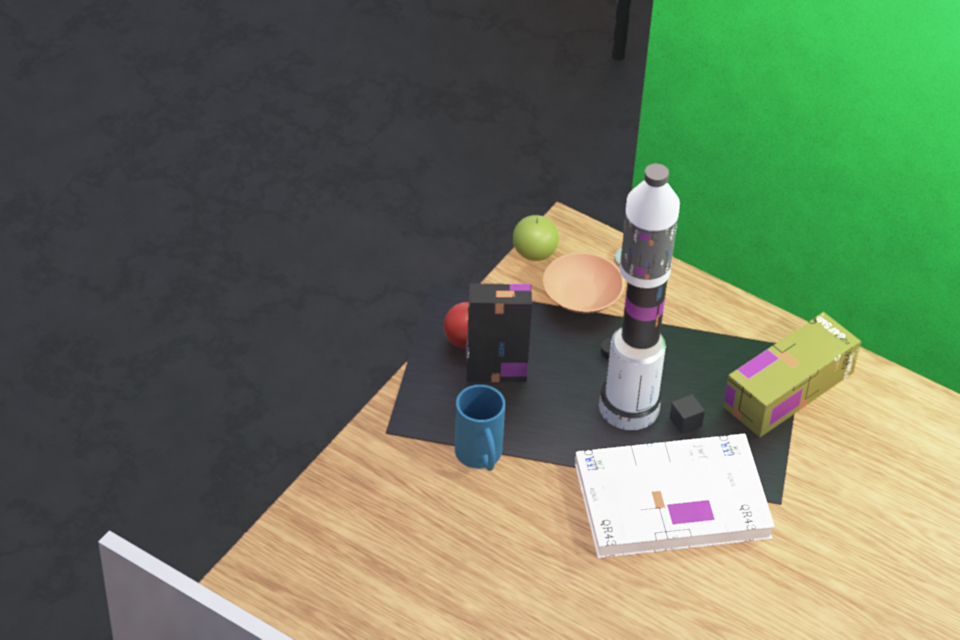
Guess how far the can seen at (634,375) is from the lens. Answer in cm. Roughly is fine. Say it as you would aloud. Three hundred four centimetres.
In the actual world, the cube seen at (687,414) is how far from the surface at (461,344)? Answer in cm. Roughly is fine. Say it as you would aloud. Thirty-four centimetres.
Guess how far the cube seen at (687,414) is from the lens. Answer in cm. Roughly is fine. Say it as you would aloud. Three hundred ten centimetres.
